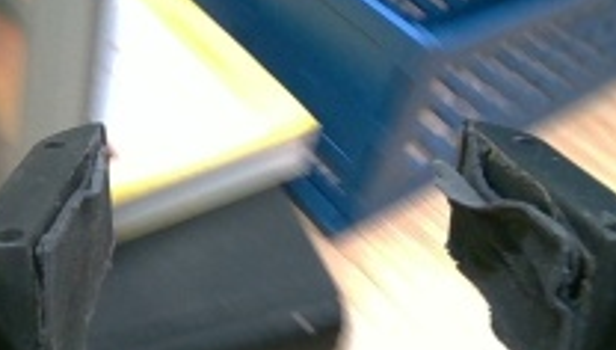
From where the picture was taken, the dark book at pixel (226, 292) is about 190 millimetres away.
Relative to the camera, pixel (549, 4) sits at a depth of 250 millimetres.
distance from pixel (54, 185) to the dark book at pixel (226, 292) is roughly 119 millimetres
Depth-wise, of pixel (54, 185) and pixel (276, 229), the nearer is pixel (54, 185).
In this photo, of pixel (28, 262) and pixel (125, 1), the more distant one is pixel (125, 1).
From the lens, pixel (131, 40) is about 236 millimetres away.
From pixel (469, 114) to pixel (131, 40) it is 137 millimetres.
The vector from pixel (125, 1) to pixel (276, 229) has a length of 117 millimetres.
